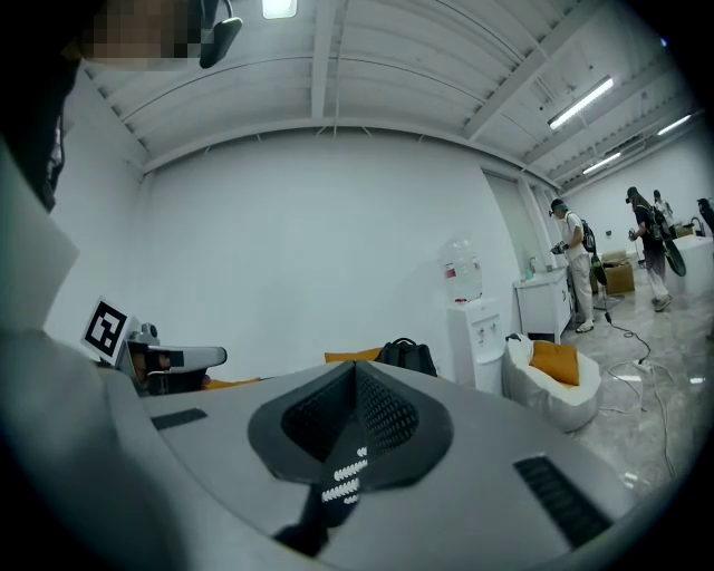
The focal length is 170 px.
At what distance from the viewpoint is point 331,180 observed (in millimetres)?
1312

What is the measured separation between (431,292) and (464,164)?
1.878 m

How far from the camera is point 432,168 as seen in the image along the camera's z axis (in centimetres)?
157.9

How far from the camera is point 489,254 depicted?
1.563m

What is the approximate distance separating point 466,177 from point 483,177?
1.357 feet

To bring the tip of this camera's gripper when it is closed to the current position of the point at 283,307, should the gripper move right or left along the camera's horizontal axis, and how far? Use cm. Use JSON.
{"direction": "left", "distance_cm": 49.9}

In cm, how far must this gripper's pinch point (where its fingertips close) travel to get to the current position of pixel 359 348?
113.8

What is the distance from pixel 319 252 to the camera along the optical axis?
1.204 meters

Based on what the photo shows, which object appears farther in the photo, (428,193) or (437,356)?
(428,193)

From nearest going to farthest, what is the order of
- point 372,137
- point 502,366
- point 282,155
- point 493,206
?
point 502,366 < point 282,155 < point 372,137 < point 493,206

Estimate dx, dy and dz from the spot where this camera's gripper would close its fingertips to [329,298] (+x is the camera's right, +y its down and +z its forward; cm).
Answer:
(-18.9, 6.5, 106.4)

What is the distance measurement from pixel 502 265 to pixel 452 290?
3.506ft

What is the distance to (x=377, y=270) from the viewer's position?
1272 millimetres

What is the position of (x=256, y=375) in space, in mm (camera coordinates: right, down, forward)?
(-711, 658, 989)

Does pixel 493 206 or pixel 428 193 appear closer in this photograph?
pixel 428 193

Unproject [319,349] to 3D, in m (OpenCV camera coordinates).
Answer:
(-0.262, 0.471, 1.105)

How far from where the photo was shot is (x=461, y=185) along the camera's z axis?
5.379 feet

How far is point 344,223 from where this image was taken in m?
1.273

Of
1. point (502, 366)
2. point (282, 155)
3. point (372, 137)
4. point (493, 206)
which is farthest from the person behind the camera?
point (493, 206)

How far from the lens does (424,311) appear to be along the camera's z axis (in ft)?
4.272

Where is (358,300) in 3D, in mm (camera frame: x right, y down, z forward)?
(8, 137, 1210)

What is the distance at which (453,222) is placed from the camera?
1.508 metres

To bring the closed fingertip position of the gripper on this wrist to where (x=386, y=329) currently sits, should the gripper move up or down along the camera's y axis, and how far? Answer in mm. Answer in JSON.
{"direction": "down", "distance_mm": 305}

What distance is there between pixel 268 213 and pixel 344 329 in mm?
1053

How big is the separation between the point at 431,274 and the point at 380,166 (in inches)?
44.44

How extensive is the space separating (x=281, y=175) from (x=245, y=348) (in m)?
1.398

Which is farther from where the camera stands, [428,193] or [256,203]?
[428,193]
